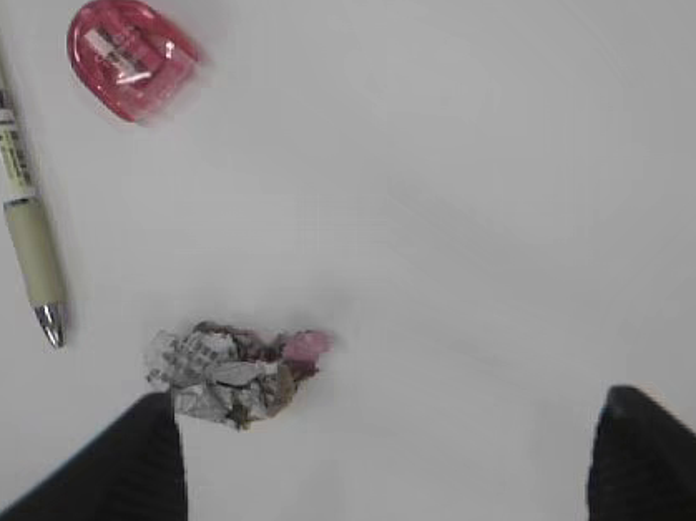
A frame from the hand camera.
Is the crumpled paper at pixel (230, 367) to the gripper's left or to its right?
Left

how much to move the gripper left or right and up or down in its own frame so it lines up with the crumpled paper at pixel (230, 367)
Left by 5.1 cm / down by 8.6 cm

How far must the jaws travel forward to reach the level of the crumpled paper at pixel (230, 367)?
14.5 cm

